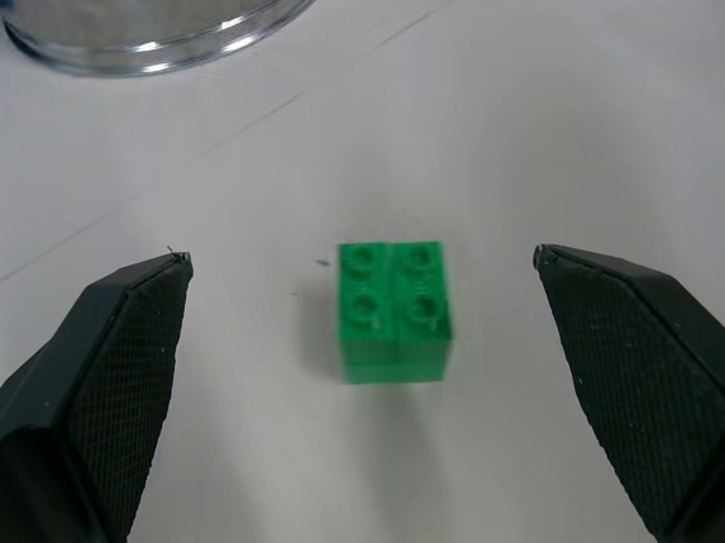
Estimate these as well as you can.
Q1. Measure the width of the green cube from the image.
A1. Around 3.1 centimetres.

